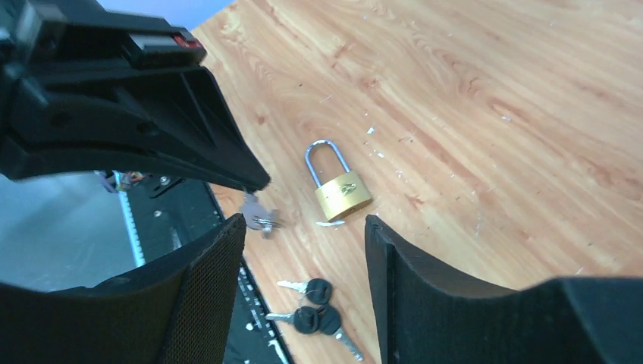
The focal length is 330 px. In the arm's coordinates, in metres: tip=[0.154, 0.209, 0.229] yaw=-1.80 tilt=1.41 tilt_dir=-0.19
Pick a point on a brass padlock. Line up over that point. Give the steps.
Brass padlock: pixel (344, 196)
Where the gripper would land: (369, 307)
Gap right in the image: about -0.018 m
Gap up in the image: about 0.121 m
Image right, in the arm's axes = (cos(yaw), sin(yaw)) = (cos(-1.80), sin(-1.80)) = (-0.227, -0.974)
Image up, in the arm's axes = (-sin(yaw), cos(yaw)) = (0.974, -0.227)
Move = gap right * image right + gap up * image up = -0.018 * (-0.227, -0.974) + 0.121 * (0.974, -0.227) = (0.122, -0.010) m
Goal = tip + move = (0.154, 0.209) + (0.122, -0.010) = (0.276, 0.199) m
Distance to move = sqrt(0.122^2 + (-0.010)^2) = 0.122 m
Lined up to begin with (within 0.02 m)? 0.122 >= 0.02, so no
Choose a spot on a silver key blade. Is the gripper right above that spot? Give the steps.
Silver key blade: pixel (340, 335)
Where the gripper would land: (369, 307)
Gap right in the image: about -0.031 m
Gap up in the image: about -0.026 m
Image right, in the arm's axes = (cos(yaw), sin(yaw)) = (cos(-1.80), sin(-1.80)) = (-0.227, -0.974)
Image up, in the arm's axes = (-sin(yaw), cos(yaw)) = (0.974, -0.227)
Move = gap right * image right + gap up * image up = -0.031 * (-0.227, -0.974) + (-0.026) * (0.974, -0.227) = (-0.018, 0.036) m
Goal = tip + move = (0.154, 0.209) + (-0.018, 0.036) = (0.136, 0.245) m
Distance to move = sqrt((-0.018)^2 + 0.036^2) = 0.040 m
Lined up (within 0.02 m)? 0.040 >= 0.02, so no
